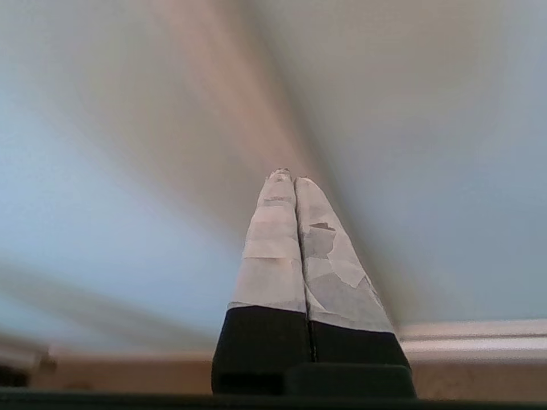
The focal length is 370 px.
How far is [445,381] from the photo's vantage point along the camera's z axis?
2.276 ft

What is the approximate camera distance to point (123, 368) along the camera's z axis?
36.92 inches

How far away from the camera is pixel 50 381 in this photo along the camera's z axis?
100.4 centimetres

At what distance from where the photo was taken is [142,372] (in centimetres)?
91.6

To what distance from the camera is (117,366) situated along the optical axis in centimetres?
94.6
